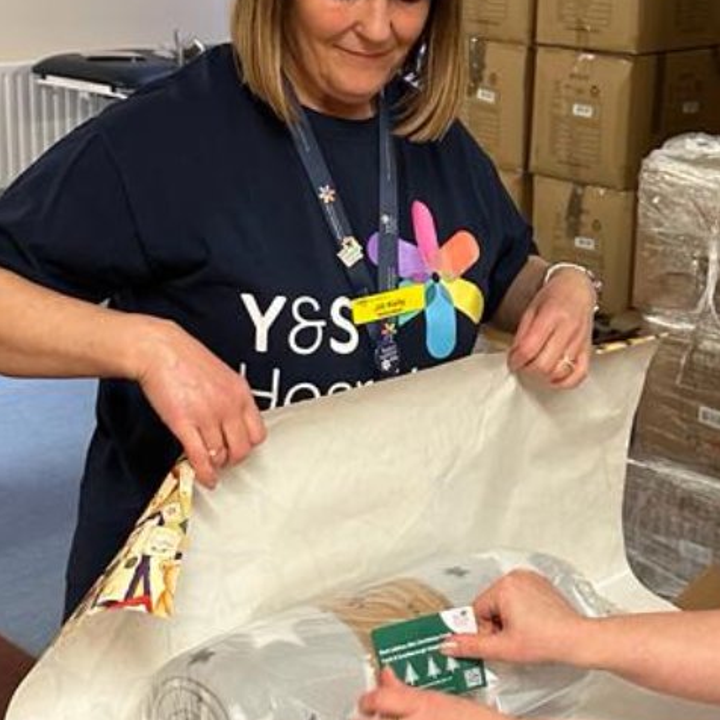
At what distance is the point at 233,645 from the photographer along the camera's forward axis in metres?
1.18

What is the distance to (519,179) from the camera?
14.1 ft

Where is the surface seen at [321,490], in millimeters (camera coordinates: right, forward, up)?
(-31, 1262, -108)

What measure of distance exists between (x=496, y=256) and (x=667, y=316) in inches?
39.8

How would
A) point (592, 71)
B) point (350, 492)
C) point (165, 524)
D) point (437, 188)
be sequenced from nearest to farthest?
point (165, 524), point (350, 492), point (437, 188), point (592, 71)

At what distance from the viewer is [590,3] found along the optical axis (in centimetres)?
402

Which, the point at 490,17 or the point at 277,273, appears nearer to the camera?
the point at 277,273

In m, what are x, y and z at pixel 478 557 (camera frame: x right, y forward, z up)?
(0.11, 1.40, -0.18)

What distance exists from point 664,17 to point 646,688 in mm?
3080

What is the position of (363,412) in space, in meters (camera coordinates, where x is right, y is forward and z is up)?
(0.00, 1.28, -0.04)

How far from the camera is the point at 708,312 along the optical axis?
2.48 meters

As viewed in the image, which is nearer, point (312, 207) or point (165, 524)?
point (165, 524)

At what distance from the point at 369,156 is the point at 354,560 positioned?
0.41m

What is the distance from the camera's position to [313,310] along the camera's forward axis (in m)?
1.41

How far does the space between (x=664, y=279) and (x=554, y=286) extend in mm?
1067

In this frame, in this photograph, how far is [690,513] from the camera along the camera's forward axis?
103 inches

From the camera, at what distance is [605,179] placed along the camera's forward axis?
406cm

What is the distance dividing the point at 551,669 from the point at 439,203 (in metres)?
0.50

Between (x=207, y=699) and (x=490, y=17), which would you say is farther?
(x=490, y=17)

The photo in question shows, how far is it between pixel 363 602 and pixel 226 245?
13.7 inches

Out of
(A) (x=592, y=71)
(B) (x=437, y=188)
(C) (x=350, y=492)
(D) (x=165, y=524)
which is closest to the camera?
(D) (x=165, y=524)

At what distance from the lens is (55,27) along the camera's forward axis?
22.7 ft

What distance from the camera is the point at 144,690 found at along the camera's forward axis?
1160 millimetres
